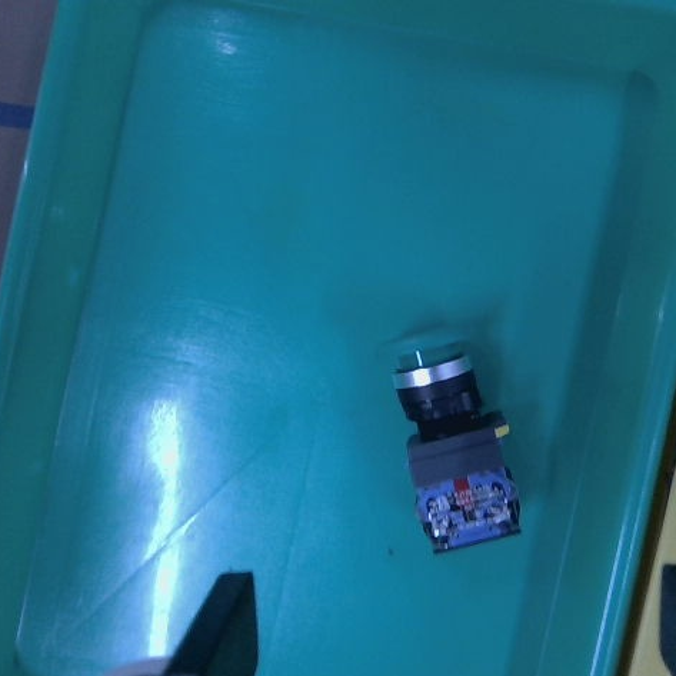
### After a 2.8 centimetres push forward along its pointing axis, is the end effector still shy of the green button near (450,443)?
yep

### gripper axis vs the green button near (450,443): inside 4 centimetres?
yep

